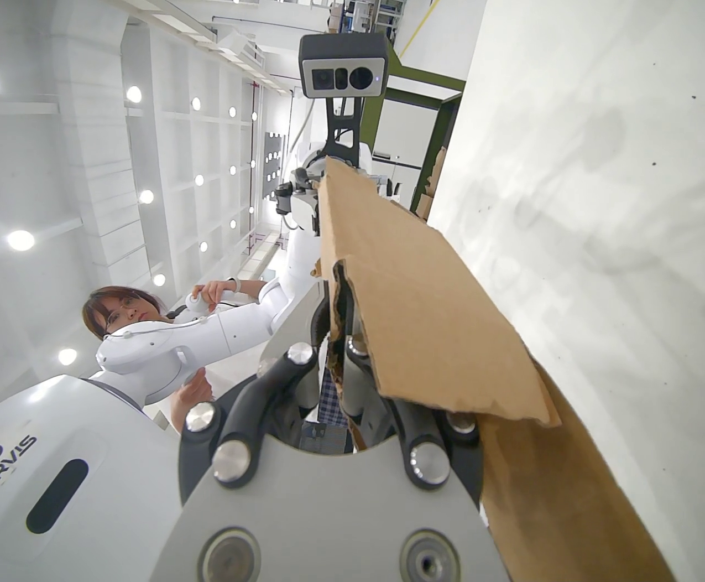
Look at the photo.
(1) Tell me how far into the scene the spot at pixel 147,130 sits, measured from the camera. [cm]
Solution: Maybe 381.7cm.
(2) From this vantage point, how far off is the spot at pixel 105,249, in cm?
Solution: Depth: 364.1cm.
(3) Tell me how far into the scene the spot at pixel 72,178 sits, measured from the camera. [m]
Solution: Roughly 3.200m from the viewpoint.
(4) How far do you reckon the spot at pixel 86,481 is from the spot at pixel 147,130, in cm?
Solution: Somewhere around 544.2cm.
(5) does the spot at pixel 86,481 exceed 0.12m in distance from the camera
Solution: Yes
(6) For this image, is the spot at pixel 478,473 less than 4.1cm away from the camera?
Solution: No
